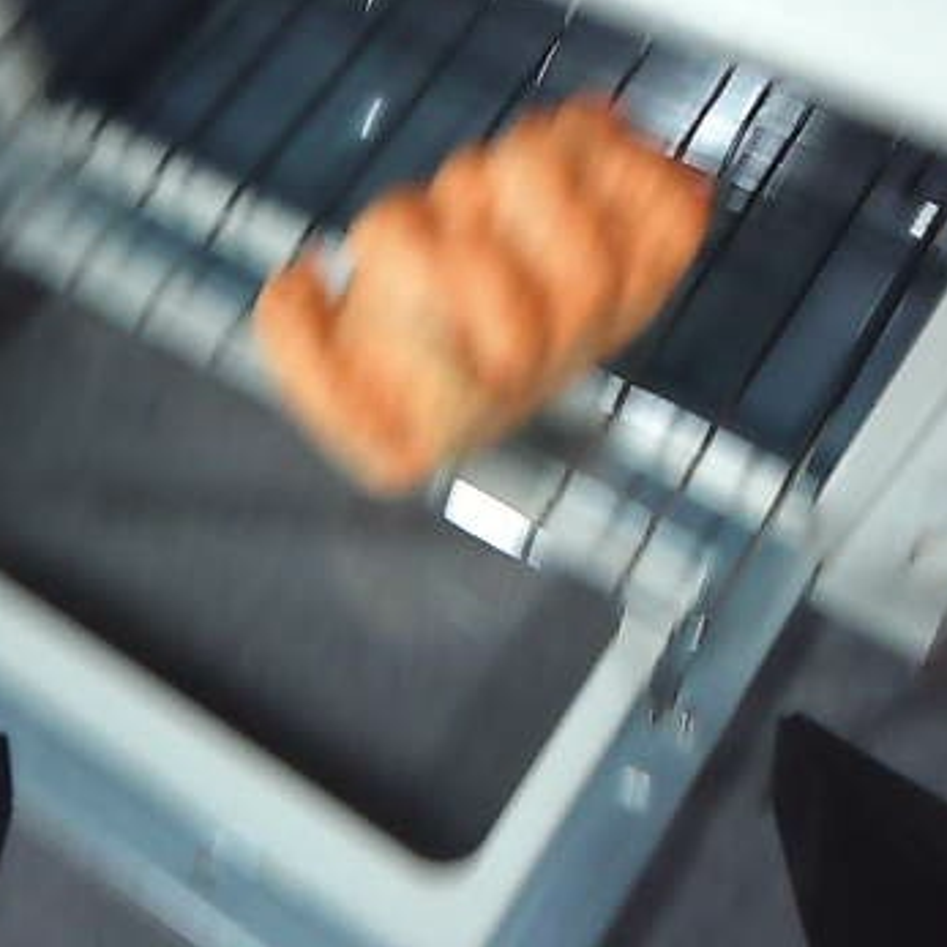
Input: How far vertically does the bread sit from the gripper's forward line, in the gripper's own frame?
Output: Up by 16 millimetres.
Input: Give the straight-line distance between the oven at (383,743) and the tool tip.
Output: About 225 millimetres.
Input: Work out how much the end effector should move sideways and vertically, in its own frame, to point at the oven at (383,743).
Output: Left by 2 millimetres, down by 124 millimetres.
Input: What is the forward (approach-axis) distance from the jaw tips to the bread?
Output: About 148 millimetres.
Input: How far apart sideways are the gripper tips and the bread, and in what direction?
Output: Right by 24 millimetres.
